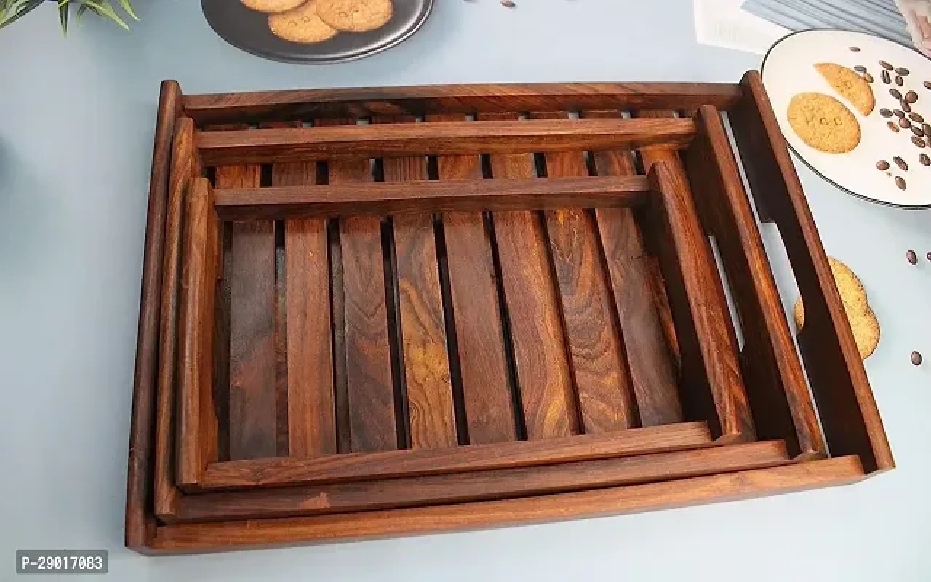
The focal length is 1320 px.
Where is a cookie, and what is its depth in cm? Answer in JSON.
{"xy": [824, 122], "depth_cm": 85.8}
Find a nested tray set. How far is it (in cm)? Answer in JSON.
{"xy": [476, 316], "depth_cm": 73.6}
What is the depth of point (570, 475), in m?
0.681
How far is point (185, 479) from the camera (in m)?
0.653
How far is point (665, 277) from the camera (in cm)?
76.1
